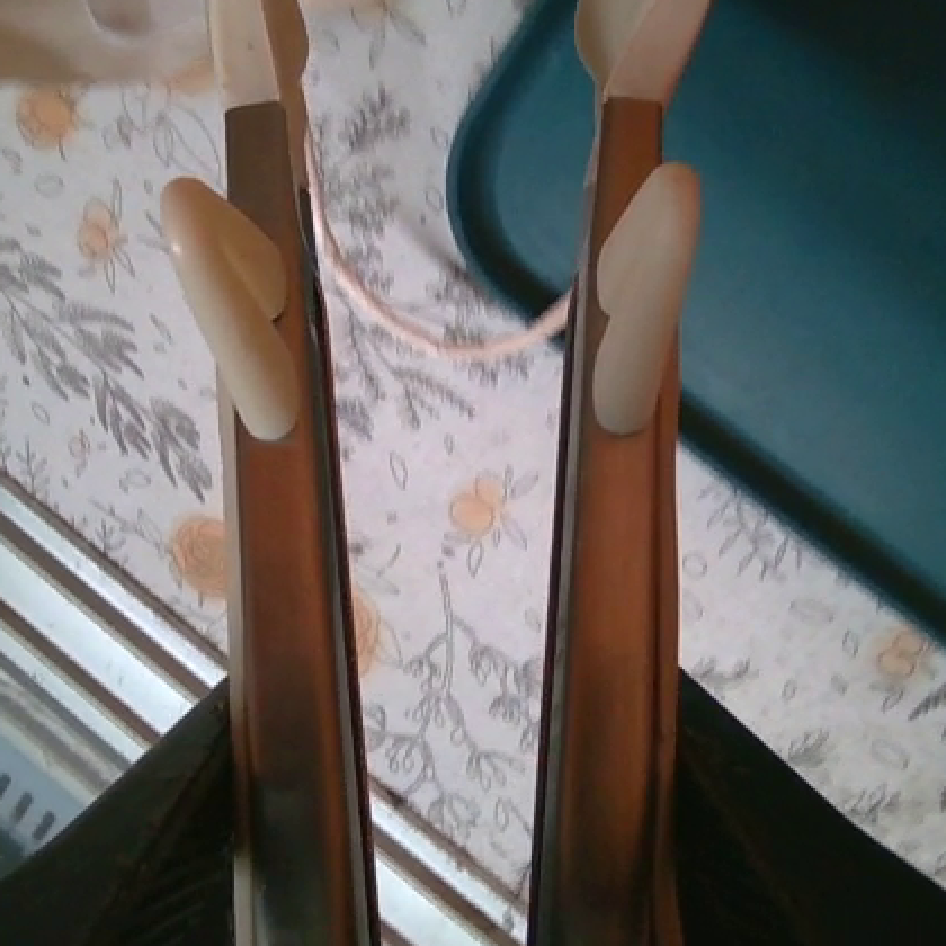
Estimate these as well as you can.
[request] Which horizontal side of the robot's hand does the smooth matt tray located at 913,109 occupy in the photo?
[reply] right
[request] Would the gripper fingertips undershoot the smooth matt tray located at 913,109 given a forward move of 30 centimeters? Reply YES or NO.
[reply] NO
